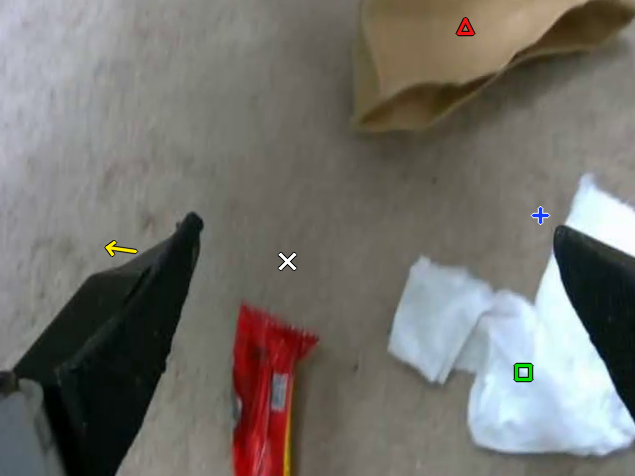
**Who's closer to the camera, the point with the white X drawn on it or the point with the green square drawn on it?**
The point with the green square drawn on it

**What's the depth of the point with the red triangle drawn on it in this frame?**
23.9 centimetres

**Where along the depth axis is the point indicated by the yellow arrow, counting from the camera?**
25.8 centimetres

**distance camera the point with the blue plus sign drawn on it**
22.6 centimetres

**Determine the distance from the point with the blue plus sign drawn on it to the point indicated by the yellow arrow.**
25.6 centimetres

